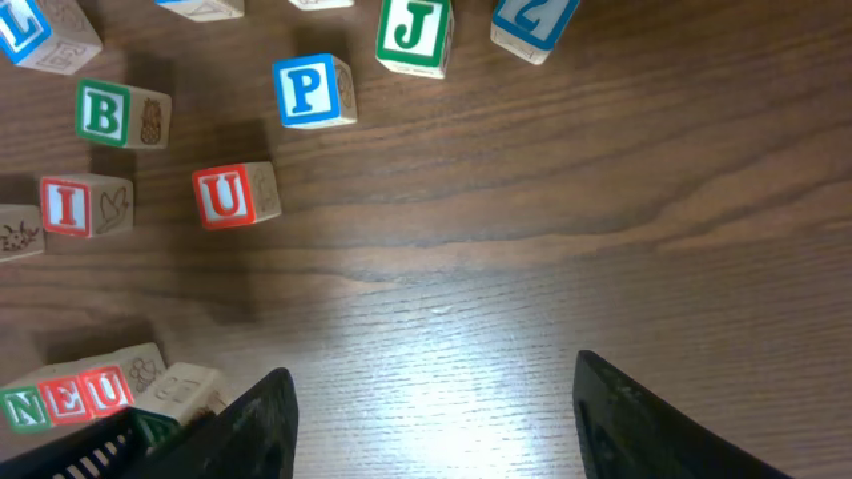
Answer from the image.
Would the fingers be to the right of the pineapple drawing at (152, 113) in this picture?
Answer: Yes
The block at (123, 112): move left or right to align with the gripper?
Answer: right
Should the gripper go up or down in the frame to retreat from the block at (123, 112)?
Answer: down
